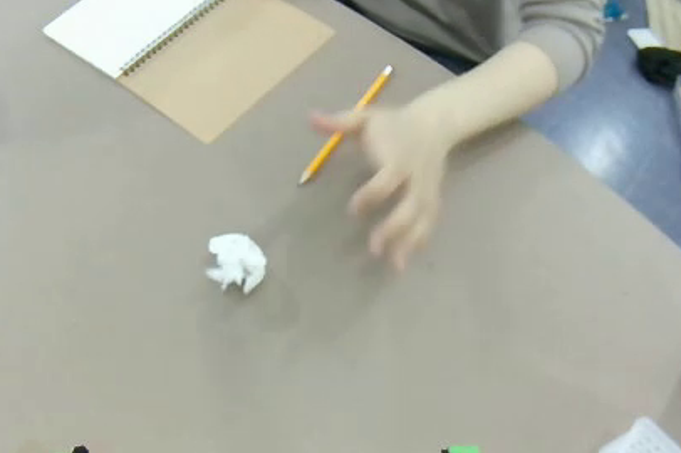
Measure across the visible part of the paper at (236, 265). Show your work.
Physical size ≈ 4.2 cm
Opposite edges: (235, 283), (238, 233)
Apparent size = sqrt((238 - 235)^2 + (283 - 233)^2) = 50 px
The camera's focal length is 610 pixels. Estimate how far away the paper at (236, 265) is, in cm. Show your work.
Distance = focal length * physical size / apparent size = 610 * 4.2 / 50 = 51.2 cm
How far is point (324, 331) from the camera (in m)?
0.513
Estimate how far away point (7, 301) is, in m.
0.524
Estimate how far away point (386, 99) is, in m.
0.606
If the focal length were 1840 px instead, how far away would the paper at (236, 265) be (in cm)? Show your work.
Distance = focal length * physical size / apparent size = 1840 * 4.2 / 50 = 154.6 cm
